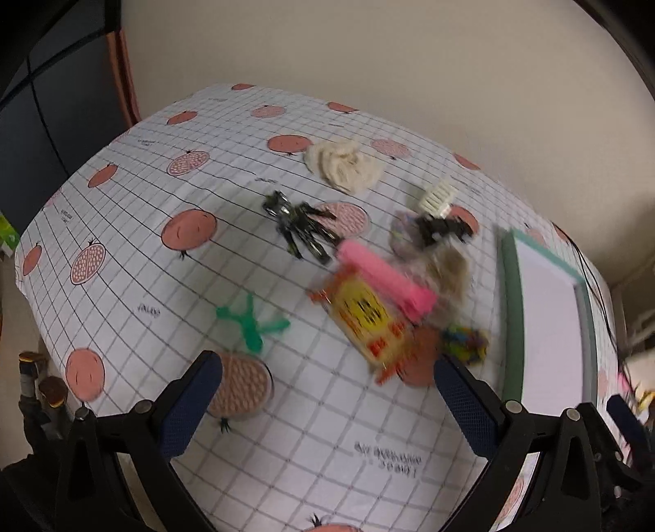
Q1. From this vantage point, how far off is the table at 123,229? Measure in centimeters.
A1. 24.3 centimetres.

Q2. Compute the depth of the pink comb at 385,278 in camera coordinates. Measure in centimeters.
A2. 23.2 centimetres.

Q3. please estimate depth for point 213,315
Measure in centimeters.
A3. 21.4 centimetres.

Q4. For this image, determine the depth of point 401,255. Measure in centimeters.
A4. 27.6 centimetres.

Q5. Hey, which is nearer the camera, point 401,397 or point 423,227?
A5. Point 401,397.

Q6. Check which of point 174,439 and point 423,311 is farther from the camera.
A6. Point 423,311.

